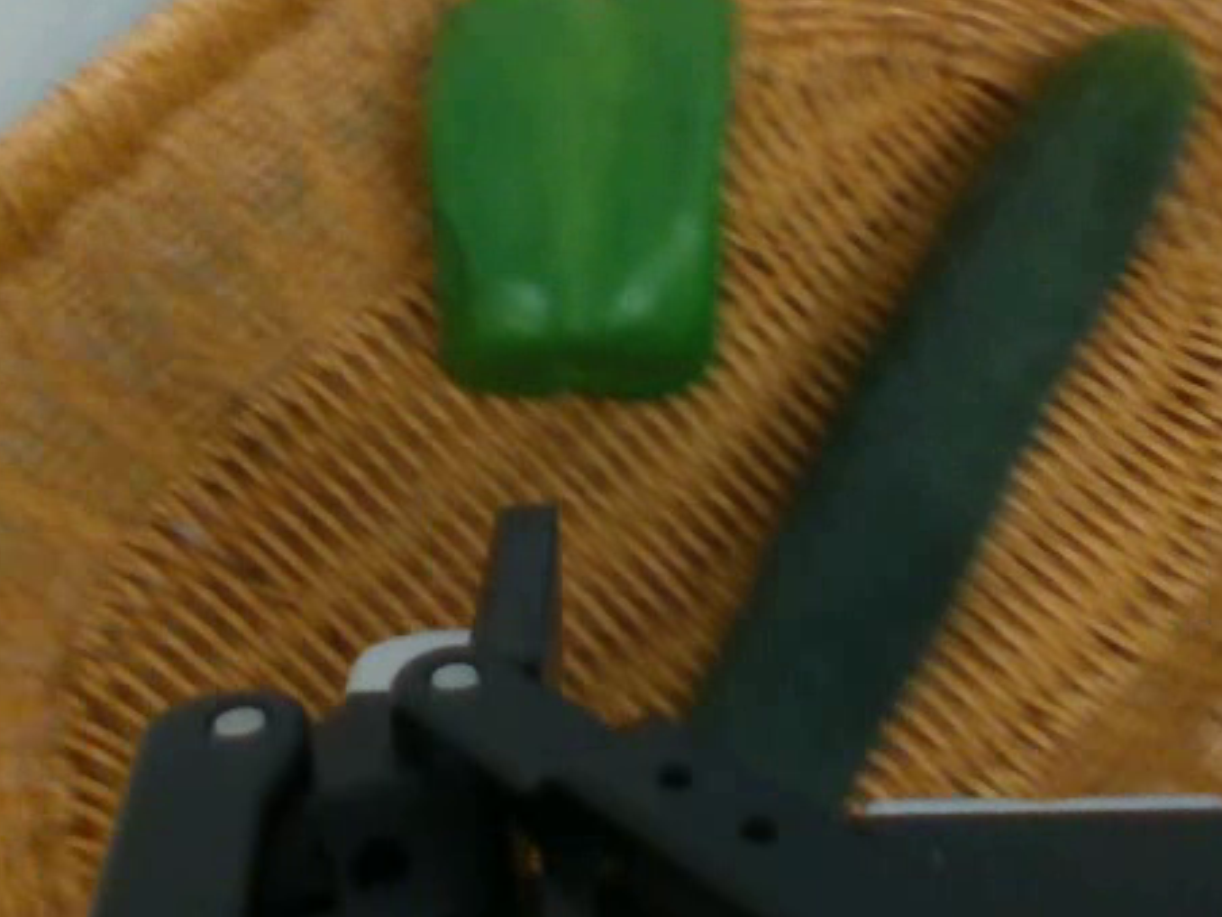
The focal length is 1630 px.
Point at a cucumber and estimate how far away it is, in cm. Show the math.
Location: (947, 426)
Edges: (870, 358), (1030, 442)
Size in the image = sqrt((1030 - 870)^2 + (442 - 358)^2) = 181 px
Actual size: about 3.4 cm
Distance from the camera = focal length * actual size / size in the image = 1630 * 3.4 / 181 = 30.6 cm
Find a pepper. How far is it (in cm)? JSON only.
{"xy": [582, 185], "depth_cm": 30.2}
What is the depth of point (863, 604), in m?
0.294
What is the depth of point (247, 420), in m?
0.350
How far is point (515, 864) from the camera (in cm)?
13.6
